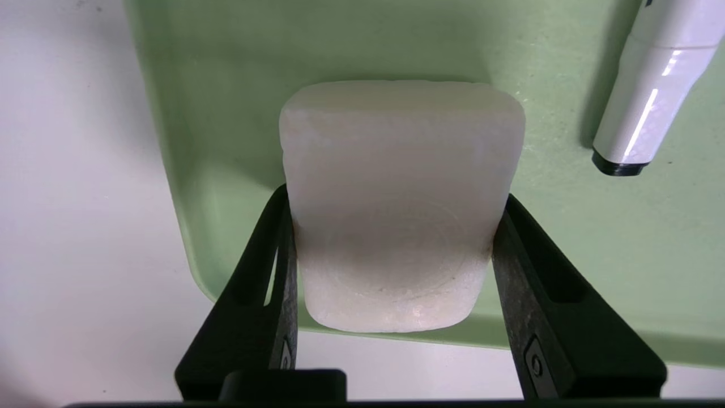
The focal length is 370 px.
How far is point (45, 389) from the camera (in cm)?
23.9
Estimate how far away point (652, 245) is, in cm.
14.0
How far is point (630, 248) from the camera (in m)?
0.14
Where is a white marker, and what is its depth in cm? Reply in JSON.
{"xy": [678, 29], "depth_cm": 8.0}
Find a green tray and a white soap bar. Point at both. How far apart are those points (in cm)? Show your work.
Green tray: pixel (233, 52), depth ≈ 10.0 cm
White soap bar: pixel (401, 148), depth ≈ 9.5 cm
Offset in the image plane ≈ 5.3 cm
Depth offset = 10.0 - 9.5 = 0.5 cm
Straight-line distance = sqrt(offset in the image plane^2 + depth offset^2) = sqrt(5.3^2 + 0.5^2) = 5.3 cm
